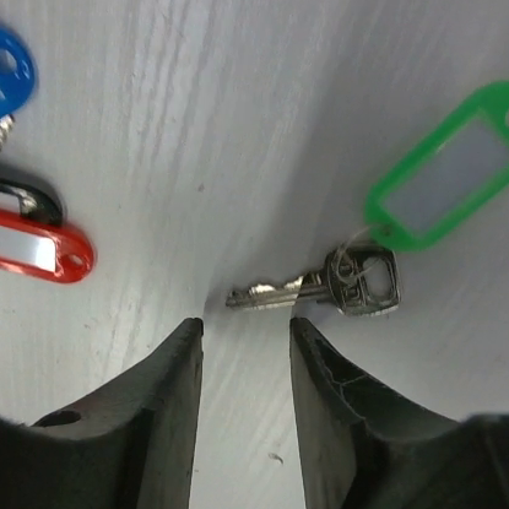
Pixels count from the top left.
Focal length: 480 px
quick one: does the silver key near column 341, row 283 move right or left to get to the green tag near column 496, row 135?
right
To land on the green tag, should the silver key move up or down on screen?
up
